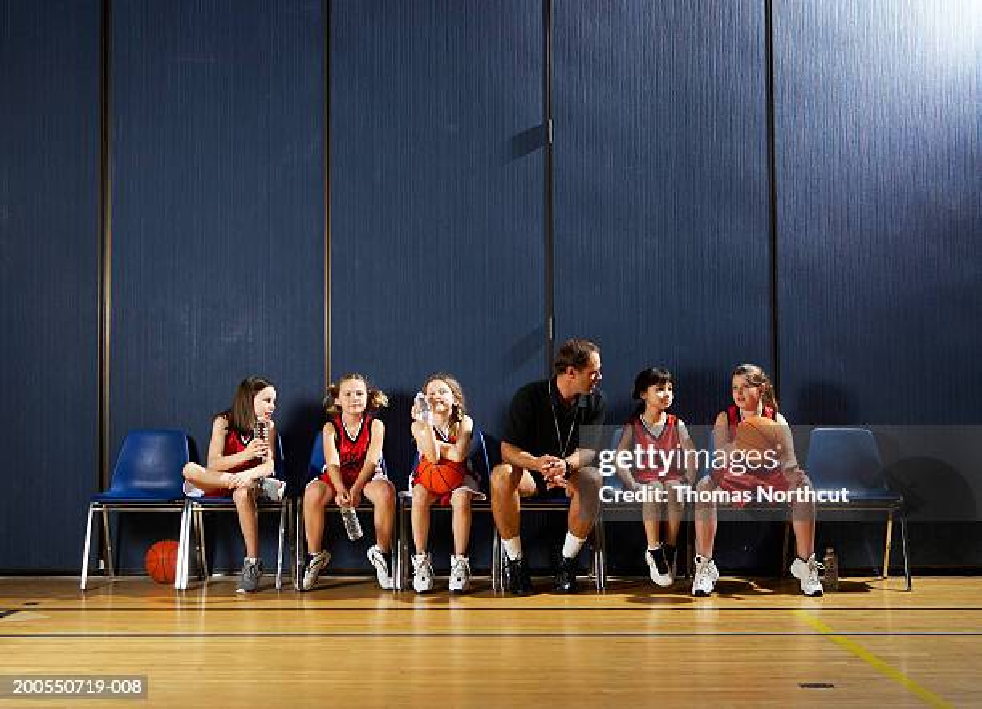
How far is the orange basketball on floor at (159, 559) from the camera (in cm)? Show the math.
Opposite edges: (161, 539), (162, 584)
Actual span ≈ 21.7 cm
Span in pixels = √((162 - 161)² + (584 - 539)²) = 45 px
Focal length ≈ 1210 px
Distance = focal length × actual span / span in pixels = 1210 × 21.7 / 45 = 583.5 cm
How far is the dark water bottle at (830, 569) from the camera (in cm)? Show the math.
Opposite edges: (830, 546), (830, 591)
Actual span ≈ 20.5 cm
Span in pixels = 591 - 546 = 45 px
Distance = focal length × actual span / span in pixels = 1210 × 20.5 / 45 = 551.2 cm
